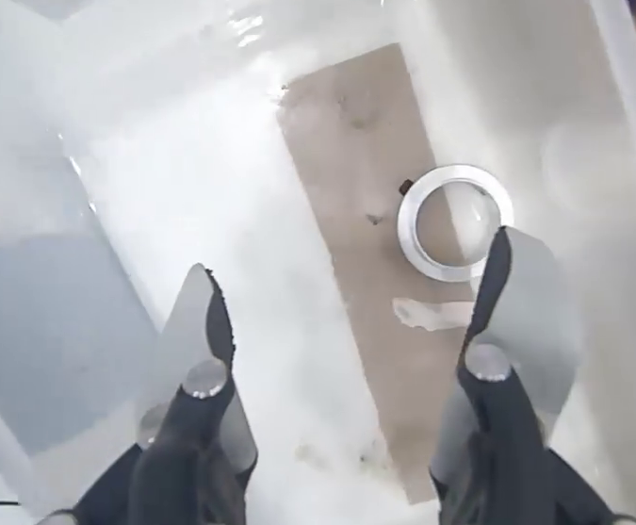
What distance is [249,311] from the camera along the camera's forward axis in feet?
0.698

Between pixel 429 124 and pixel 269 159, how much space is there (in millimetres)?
70

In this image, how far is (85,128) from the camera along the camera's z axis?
20.2 centimetres

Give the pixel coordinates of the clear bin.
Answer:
[576, 74]

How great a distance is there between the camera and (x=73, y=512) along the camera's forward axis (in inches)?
2.81

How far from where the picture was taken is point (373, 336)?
0.691 ft

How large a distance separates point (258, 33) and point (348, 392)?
165mm

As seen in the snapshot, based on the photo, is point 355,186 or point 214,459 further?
point 355,186

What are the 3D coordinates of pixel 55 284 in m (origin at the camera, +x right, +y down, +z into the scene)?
(-0.103, 0.009, 0.181)

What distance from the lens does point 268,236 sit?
0.673 feet

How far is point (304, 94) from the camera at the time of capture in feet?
0.631

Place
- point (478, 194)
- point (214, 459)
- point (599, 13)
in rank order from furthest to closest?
point (478, 194), point (599, 13), point (214, 459)

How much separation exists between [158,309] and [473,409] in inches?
6.75

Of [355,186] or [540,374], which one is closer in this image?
[540,374]

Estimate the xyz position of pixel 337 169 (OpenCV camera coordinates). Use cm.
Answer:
(0.9, -4.0, 19.7)

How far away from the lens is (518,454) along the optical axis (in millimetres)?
69

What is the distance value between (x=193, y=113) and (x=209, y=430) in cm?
15.4

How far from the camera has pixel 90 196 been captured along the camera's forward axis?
8.17 inches
